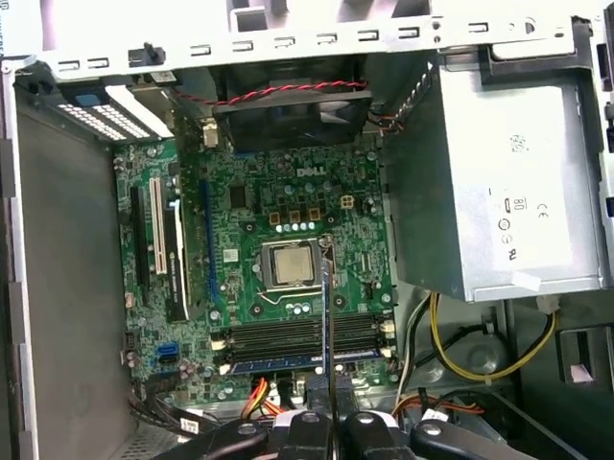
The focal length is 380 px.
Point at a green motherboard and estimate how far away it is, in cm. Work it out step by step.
Pixel: (228, 232)
Endpoints: (123, 265), (388, 251)
Size in the image = sqrt((388 - 123)^2 + (265 - 251)^2) = 265 px
Physical size ≈ 24.1 cm
Distance = focal length * physical size / size in the image = 380 * 24.1 / 265 = 34.6 cm
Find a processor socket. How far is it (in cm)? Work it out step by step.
Pixel: (291, 263)
Endpoints: (290, 241), (293, 289)
Size in the image = sqrt((293 - 290)^2 + (289 - 241)^2) = 48 px
Physical size ≈ 4.4 cm
Distance = focal length * physical size / size in the image = 380 * 4.4 / 48 = 34.8 cm
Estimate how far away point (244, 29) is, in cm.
33.9
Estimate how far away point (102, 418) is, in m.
0.295
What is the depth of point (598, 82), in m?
0.204
